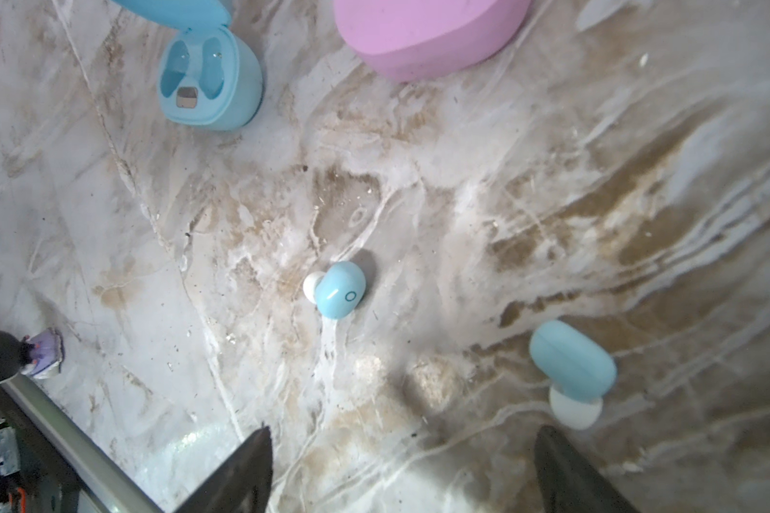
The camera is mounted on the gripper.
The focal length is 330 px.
Sharing only one half of the picture, left or right, which half would mostly leave out the blue charging case at 210,83? -> Right.
In a horizontally flipped print of this photo, which half, left or right, should you tell a friend to check for the part of the blue charging case at 210,83? -> Right.
